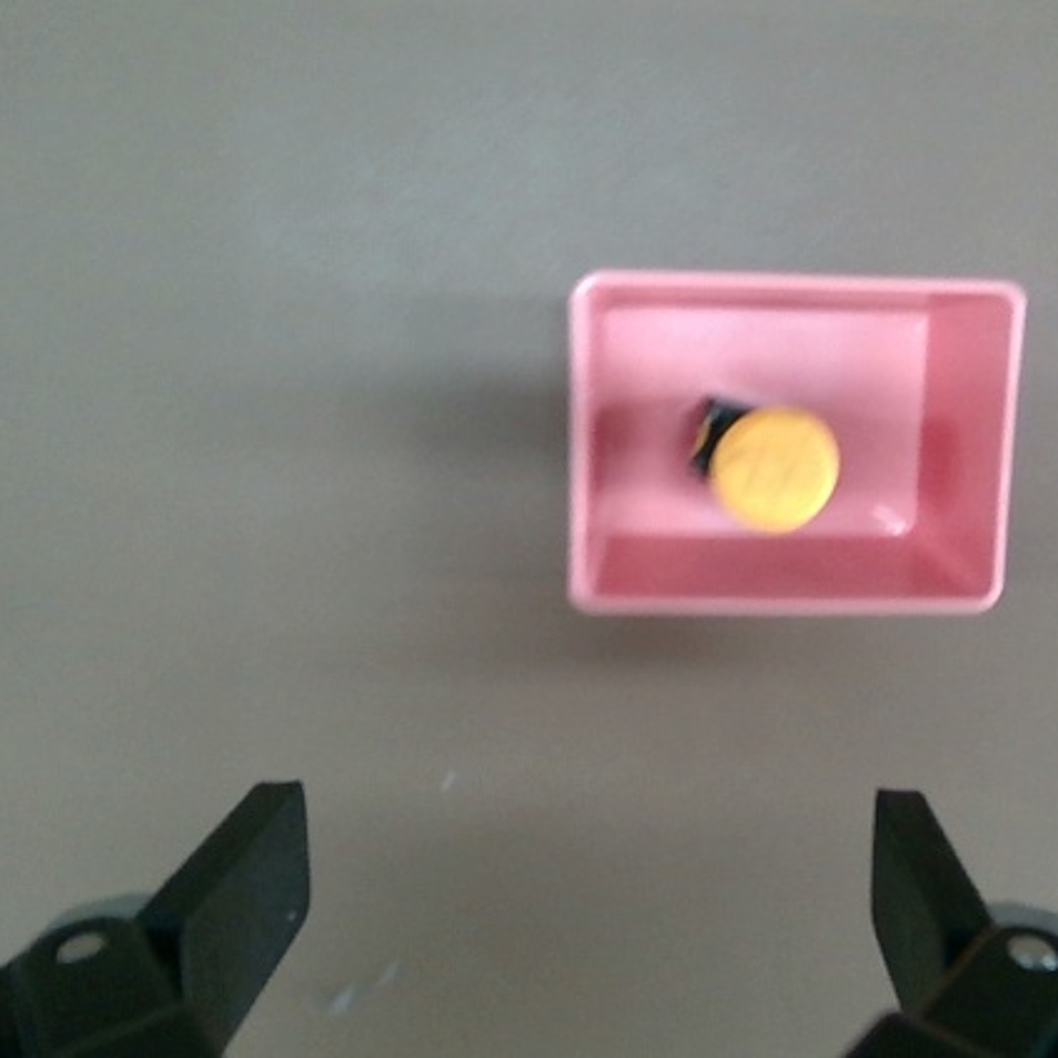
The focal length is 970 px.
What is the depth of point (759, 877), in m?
0.411
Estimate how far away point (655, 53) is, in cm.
35.6
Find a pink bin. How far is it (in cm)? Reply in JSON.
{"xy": [909, 365], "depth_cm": 38.0}
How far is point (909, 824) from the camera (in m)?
0.133
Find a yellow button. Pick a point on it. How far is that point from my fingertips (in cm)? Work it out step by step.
Where the fingertips would meet: pixel (599, 814), depth ≈ 16.4 cm
Yellow button: pixel (774, 460), depth ≈ 30.1 cm
Ahead = object depth − fingertip depth = 30.1 − 16.4 = 13.7 cm
Right of the fingertips ≈ 4.6 cm
Down from the fingertips ≈ -6.1 cm
Total distance = √(ahead² + right² + down²) = √(13.7² + 4.6² + (-6.1)²) = 15.7 cm
